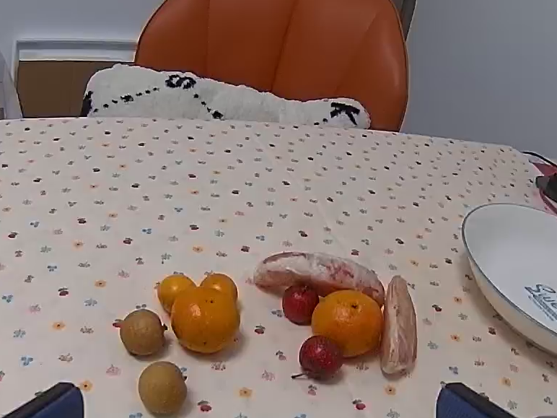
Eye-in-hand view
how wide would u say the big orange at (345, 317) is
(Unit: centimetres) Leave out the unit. 4.4
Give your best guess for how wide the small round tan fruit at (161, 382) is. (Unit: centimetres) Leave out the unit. 2.5
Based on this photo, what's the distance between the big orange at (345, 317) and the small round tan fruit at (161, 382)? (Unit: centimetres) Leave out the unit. 11.5
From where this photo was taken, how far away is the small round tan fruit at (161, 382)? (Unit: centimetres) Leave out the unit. 26.5
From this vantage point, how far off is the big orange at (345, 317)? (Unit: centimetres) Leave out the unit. 31.5
